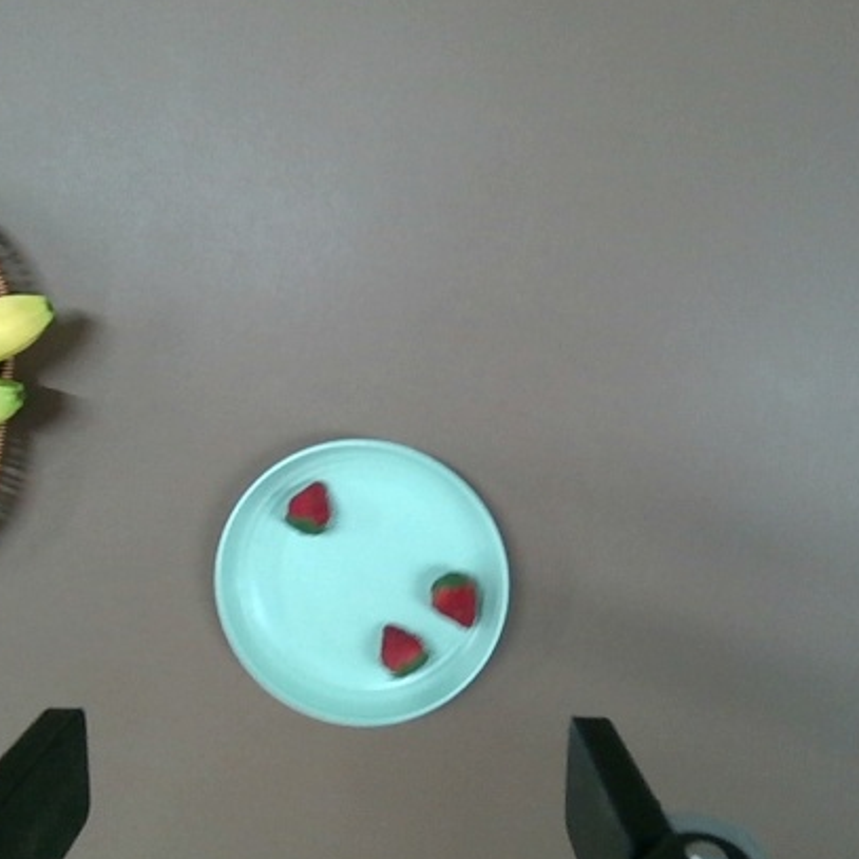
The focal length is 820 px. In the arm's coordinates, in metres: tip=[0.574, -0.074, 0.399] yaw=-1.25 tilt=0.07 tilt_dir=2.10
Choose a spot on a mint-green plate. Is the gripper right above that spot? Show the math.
Mint-green plate: at (304, 602)
Where the gripper would land: (407, 484)
Offset right in the picture ≈ -0.073 m
Offset up in the picture ≈ -0.084 m
Picture right, in the arm's axes = (cos(yaw), sin(yaw)) = (cos(-1.25), sin(-1.25)) = (0.315, -0.949)
Picture up, in the arm's axes = (-sin(yaw), cos(yaw)) = (0.949, 0.315)
Move = offset right · picture right + offset up · picture up = -0.073 · (0.315, -0.949) + (-0.084) · (0.949, 0.315) = (-0.103, 0.043) m
Goal = tip + move = (0.574, -0.074) + (-0.103, 0.043) = (0.471, -0.031) m
Distance to move = √((-0.103)² + 0.043²) = 0.112 m
Lined up (within 0.02 m)? 0.112 ≥ 0.02, so no
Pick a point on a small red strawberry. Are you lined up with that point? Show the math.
Small red strawberry: at (311, 507)
Where the gripper would land: (407, 484)
Offset right in the picture ≈ -0.065 m
Offset up in the picture ≈ -0.014 m
Picture right, in the arm's axes = (cos(yaw), sin(yaw)) = (cos(-1.25), sin(-1.25)) = (0.315, -0.949)
Picture up, in the arm's axes = (-sin(yaw), cos(yaw)) = (0.949, 0.315)
Move = offset right · picture right + offset up · picture up = -0.065 · (0.315, -0.949) + (-0.014) · (0.949, 0.315) = (-0.034, 0.057) m
Goal = tip + move = (0.574, -0.074) + (-0.034, 0.057) = (0.540, -0.017) m
Distance to move = √((-0.034)² + 0.057²) = 0.066 m
Lined up (within 0.02 m)? 0.066 ≥ 0.02, so no
